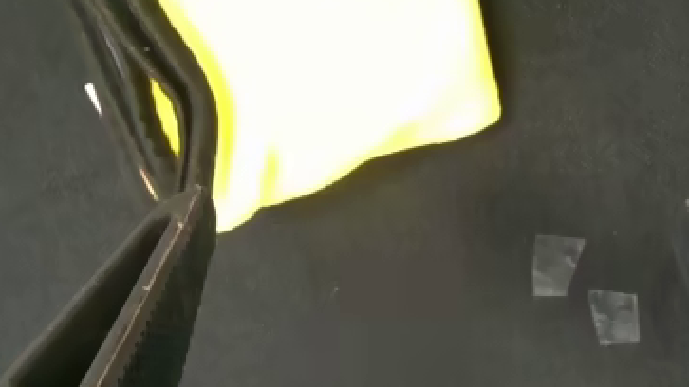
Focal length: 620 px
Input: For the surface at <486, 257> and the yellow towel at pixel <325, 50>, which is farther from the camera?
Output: The surface at <486, 257>.
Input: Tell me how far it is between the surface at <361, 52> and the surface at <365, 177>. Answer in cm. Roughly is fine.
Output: 7 cm.
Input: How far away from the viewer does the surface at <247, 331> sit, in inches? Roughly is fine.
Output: 12 in.
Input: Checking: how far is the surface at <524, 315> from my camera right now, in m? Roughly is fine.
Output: 0.27 m.
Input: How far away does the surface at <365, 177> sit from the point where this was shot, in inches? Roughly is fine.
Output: 11 in.
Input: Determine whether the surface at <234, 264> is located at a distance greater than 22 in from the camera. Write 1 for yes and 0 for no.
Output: 0
